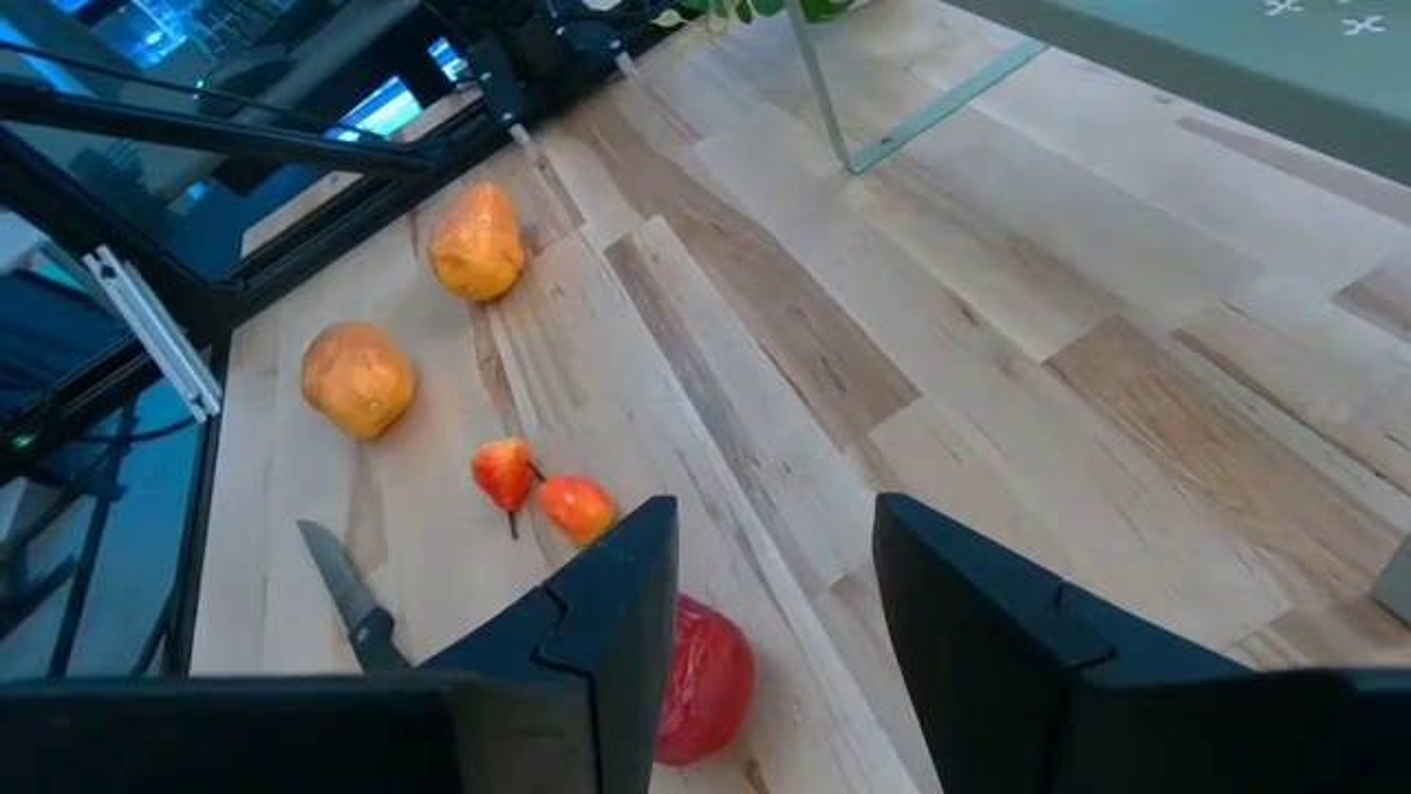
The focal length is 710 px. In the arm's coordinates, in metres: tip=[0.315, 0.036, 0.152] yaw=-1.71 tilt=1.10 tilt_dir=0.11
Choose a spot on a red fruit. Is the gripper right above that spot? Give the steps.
Red fruit: pixel (501, 464)
Where the gripper would land: (982, 753)
Gap right in the picture ≈ -0.195 m
Gap up in the picture ≈ 0.143 m
Picture right, in the arm's axes = (cos(yaw), sin(yaw)) = (cos(-1.71), sin(-1.71)) = (-0.139, -0.990)
Picture up, in the arm's axes = (-sin(yaw), cos(yaw)) = (0.990, -0.139)
Move = gap right * picture right + gap up * picture up = -0.195 * (-0.139, -0.990) + 0.143 * (0.990, -0.139) = (0.169, 0.173) m
New position = tip + move = (0.315, 0.036) + (0.169, 0.173) = (0.484, 0.209) m
Distance to move = sqrt(0.169^2 + 0.173^2) = 0.242 m
Lined up (within 0.02 m)? 0.242 >= 0.02, so no
